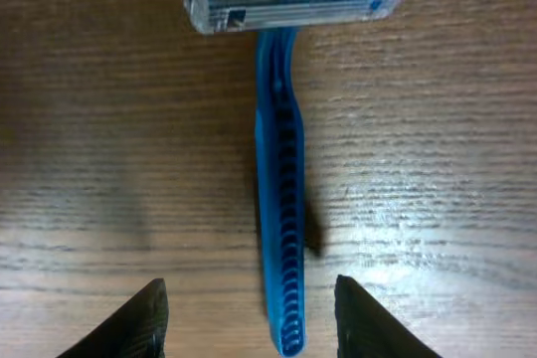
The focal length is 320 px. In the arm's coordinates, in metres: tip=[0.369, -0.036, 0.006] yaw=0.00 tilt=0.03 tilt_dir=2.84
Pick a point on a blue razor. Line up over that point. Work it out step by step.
Blue razor: at (281, 199)
Where the gripper would land: (243, 262)
Error right in the image ≈ 0.011 m
Error up in the image ≈ 0.027 m
Image right, in the arm's axes = (cos(yaw), sin(yaw)) = (cos(0.00), sin(0.00)) = (1.000, 0.000)
Image up, in the arm's axes = (-sin(yaw), cos(yaw)) = (0.000, 1.000)
Move = error right * image right + error up * image up = 0.011 * (1.000, 0.000) + 0.027 * (0.000, 1.000) = (0.011, 0.027) m
Goal = tip + move = (0.369, -0.036) + (0.011, 0.027) = (0.380, -0.009) m
Length of the move = sqrt(0.011^2 + 0.027^2) = 0.029 m
Lined up before moving (within 0.02 m)? 0.029 >= 0.02, so no
